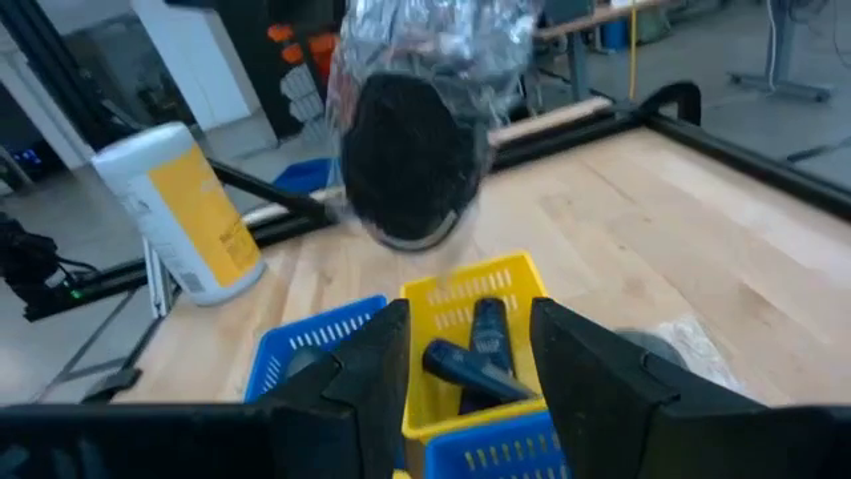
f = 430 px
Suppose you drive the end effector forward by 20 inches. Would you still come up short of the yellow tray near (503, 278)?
No.
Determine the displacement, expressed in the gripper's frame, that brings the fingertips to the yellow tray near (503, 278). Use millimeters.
Right: 53 millimeters, down: 102 millimeters, forward: 238 millimeters.
